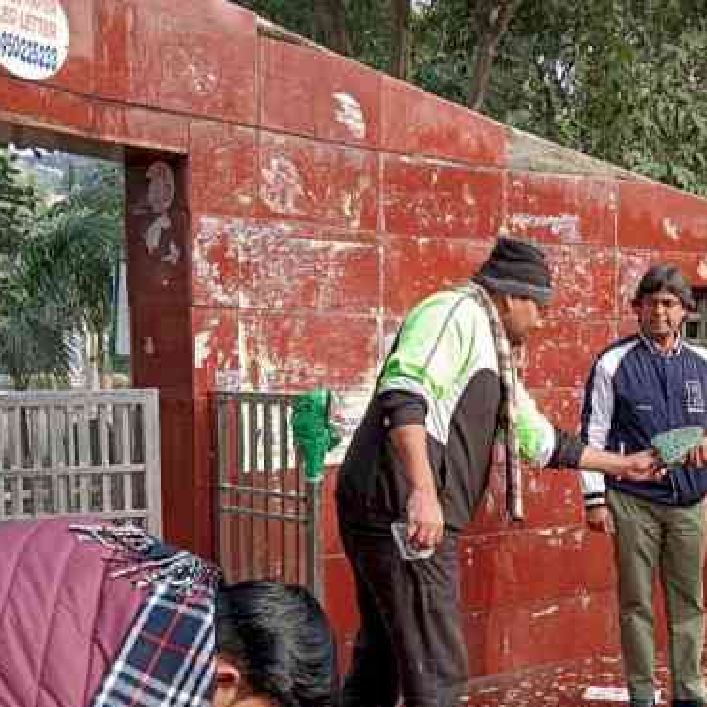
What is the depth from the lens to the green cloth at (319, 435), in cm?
398.0
